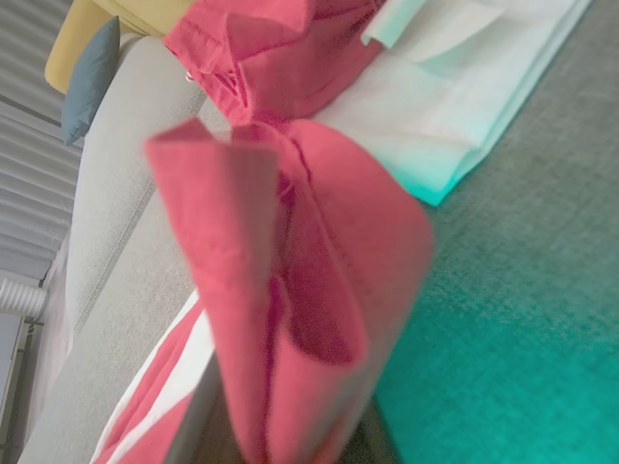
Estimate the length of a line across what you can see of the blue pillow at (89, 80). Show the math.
True size ≈ 59.3 cm
Edges: (62, 138), (118, 20)
Size in the image = √((118 − 62)² + (138 − 20)²) = 131 px
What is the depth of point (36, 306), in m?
3.045
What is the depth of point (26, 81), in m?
2.996
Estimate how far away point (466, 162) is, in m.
0.096
